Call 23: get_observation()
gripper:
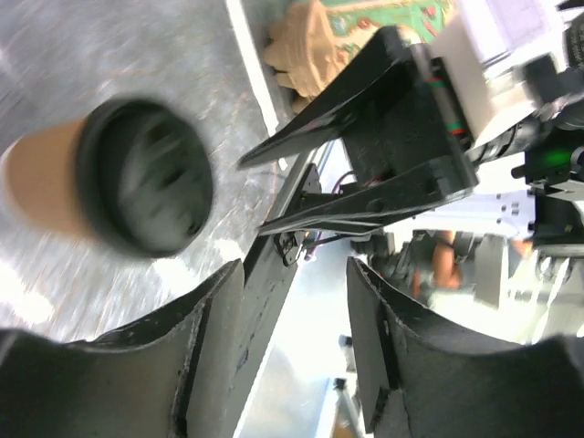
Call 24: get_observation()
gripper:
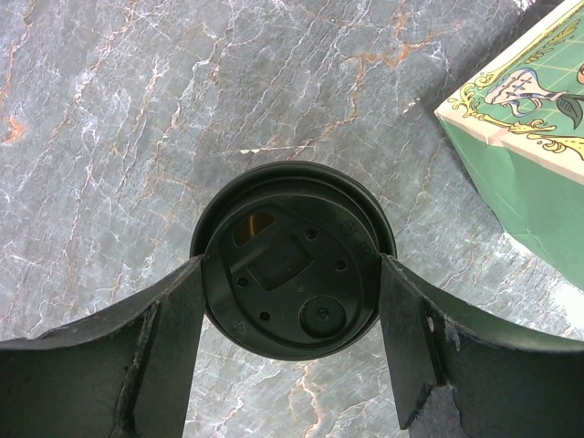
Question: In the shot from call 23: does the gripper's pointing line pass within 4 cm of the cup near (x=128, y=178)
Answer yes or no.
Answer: no

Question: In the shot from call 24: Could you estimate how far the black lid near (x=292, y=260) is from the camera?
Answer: approx. 14.6 cm

